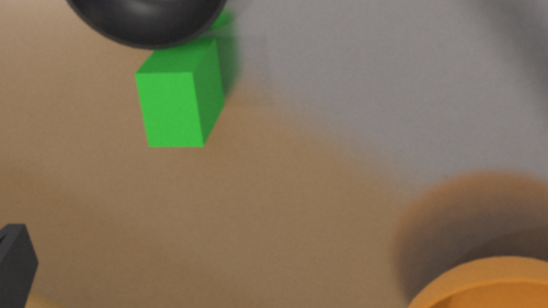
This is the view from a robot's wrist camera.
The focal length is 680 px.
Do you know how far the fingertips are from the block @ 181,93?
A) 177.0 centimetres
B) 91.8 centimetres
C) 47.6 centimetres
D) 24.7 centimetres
D

